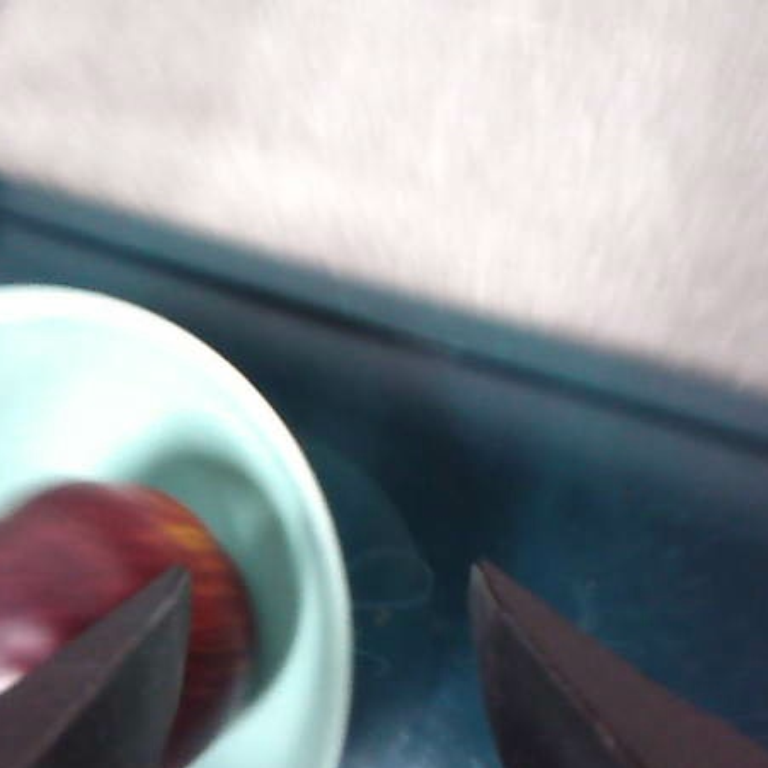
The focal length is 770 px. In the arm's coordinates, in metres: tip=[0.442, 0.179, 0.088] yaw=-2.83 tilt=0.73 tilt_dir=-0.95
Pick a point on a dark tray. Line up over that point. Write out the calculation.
Dark tray: at (675, 510)
Spot straight below the gripper: (334, 591)
Offset right in the image ~ 0.060 m
Offset up in the image ~ 0.021 m
Image right, in the arm's axes = (cos(yaw), sin(yaw)) = (cos(-2.83), sin(-2.83)) = (-0.952, -0.307)
Image up, in the arm's axes = (-sin(yaw), cos(yaw)) = (0.307, -0.952)
Move = offset right * image right + offset up * image up = 0.060 * (-0.952, -0.307) + 0.021 * (0.307, -0.952) = (-0.051, -0.038) m
New position = tip + move = (0.442, 0.179) + (-0.051, -0.038) = (0.391, 0.141) m
Distance to move = sqrt((-0.051)**2 + (-0.038)**2) = 0.064 m
Lined up already (within 0.02 m)? 0.064 >= 0.02, so no
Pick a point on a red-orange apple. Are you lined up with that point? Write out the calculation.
Red-orange apple: at (24, 583)
Spot straight below the gripper: (334, 591)
Offset right in the image ~ -0.054 m
Offset up in the image ~ 0.002 m
Image right, in the arm's axes = (cos(yaw), sin(yaw)) = (cos(-2.83), sin(-2.83)) = (-0.952, -0.307)
Image up, in the arm's axes = (-sin(yaw), cos(yaw)) = (0.307, -0.952)
Move = offset right * image right + offset up * image up = -0.054 * (-0.952, -0.307) + 0.002 * (0.307, -0.952) = (0.052, 0.015) m
New position = tip + move = (0.442, 0.179) + (0.052, 0.015) = (0.494, 0.194) m
Distance to move = sqrt(0.052**2 + 0.015**2) = 0.054 m
Lined up (within 0.02 m)? 0.054 >= 0.02, so no
